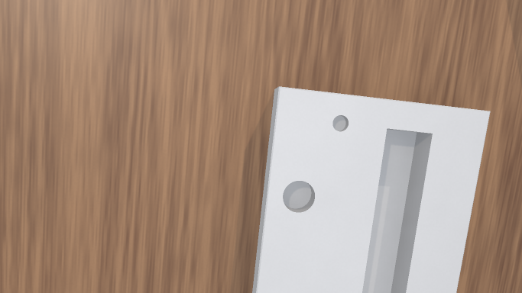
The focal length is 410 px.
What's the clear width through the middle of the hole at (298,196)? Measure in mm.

13

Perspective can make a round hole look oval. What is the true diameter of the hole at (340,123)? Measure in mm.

6

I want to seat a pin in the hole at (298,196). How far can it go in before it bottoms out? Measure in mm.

7

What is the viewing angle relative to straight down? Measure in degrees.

6

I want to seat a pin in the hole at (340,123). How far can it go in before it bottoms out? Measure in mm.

4

